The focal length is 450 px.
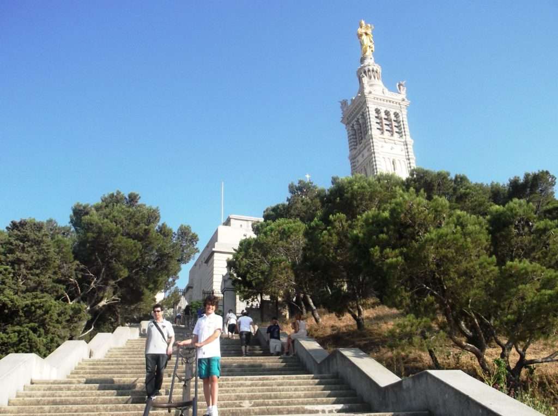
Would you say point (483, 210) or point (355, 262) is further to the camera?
point (483, 210)

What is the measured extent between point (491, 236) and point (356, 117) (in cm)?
5653

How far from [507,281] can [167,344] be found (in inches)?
264

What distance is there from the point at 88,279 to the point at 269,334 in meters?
15.4

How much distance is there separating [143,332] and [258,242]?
22.8 feet

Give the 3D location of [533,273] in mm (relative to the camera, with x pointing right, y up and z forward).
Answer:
(5121, -1320, 9133)

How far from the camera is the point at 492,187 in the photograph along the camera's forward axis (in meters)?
28.1

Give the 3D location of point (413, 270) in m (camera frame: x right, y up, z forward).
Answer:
(2.91, -1.35, 9.83)

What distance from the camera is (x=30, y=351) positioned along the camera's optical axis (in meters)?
17.3

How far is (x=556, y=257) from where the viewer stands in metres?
10.2

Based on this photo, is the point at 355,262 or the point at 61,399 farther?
the point at 355,262

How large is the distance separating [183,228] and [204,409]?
23860mm

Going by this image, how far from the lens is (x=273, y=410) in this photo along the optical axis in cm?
689

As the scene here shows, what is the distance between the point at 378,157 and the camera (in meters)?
59.2

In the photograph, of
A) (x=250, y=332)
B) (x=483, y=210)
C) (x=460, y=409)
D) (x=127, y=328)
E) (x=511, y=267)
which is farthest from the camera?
(x=483, y=210)

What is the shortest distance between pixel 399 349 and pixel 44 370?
22.8 feet

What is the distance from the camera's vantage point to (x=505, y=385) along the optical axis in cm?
832

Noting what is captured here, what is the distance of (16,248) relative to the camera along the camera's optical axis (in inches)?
863

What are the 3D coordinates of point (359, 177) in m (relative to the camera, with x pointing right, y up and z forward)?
(3.97, 1.52, 22.44)

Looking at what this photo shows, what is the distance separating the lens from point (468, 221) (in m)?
10.4

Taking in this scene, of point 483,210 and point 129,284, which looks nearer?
point 483,210

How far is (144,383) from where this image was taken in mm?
8547

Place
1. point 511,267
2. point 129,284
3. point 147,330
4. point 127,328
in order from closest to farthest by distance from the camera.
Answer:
point 147,330, point 511,267, point 127,328, point 129,284
